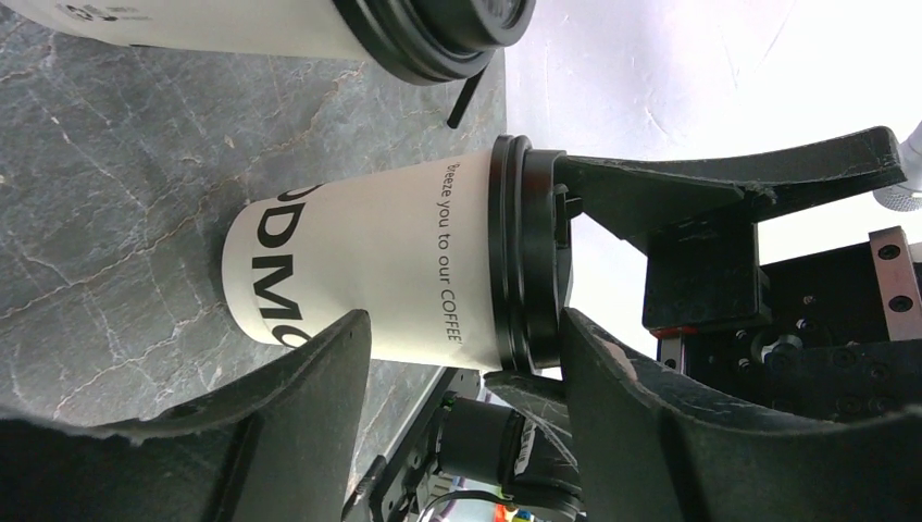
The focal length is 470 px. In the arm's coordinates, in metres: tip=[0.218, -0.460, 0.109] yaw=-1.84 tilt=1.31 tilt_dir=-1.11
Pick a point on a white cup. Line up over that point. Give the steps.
White cup: pixel (382, 244)
Going straight down, the gripper lands at: (462, 321)
Gap right in the image ≈ -0.003 m
Gap up in the image ≈ 0.024 m
Image right, in the arm's axes = (cos(yaw), sin(yaw)) = (cos(-1.84), sin(-1.84)) = (-0.266, -0.964)
Image up, in the arm's axes = (-sin(yaw), cos(yaw)) = (0.964, -0.266)
Move = gap right × image right + gap up × image up = -0.003 × (-0.266, -0.964) + 0.024 × (0.964, -0.266) = (0.024, -0.003) m
Goal = tip + move = (0.218, -0.460) + (0.024, -0.003) = (0.242, -0.463) m
Length of the move = √(0.024² + (-0.003)²) = 0.024 m
Lined up before moving (within 0.02 m)? 0.024 ≥ 0.02, so no
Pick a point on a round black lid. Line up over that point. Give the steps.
Round black lid: pixel (431, 38)
Going straight down, the gripper lands at: (462, 321)
Gap right in the image ≈ -0.054 m
Gap up in the image ≈ 0.069 m
Image right, in the arm's axes = (cos(yaw), sin(yaw)) = (cos(-1.84), sin(-1.84)) = (-0.266, -0.964)
Image up, in the arm's axes = (-sin(yaw), cos(yaw)) = (0.964, -0.266)
Move = gap right × image right + gap up × image up = -0.054 × (-0.266, -0.964) + 0.069 × (0.964, -0.266) = (0.081, 0.034) m
Goal = tip + move = (0.218, -0.460) + (0.081, 0.034) = (0.299, -0.426) m
Length of the move = √(0.081² + 0.034²) = 0.088 m
Lined up before moving (within 0.02 m)? 0.088 ≥ 0.02, so no
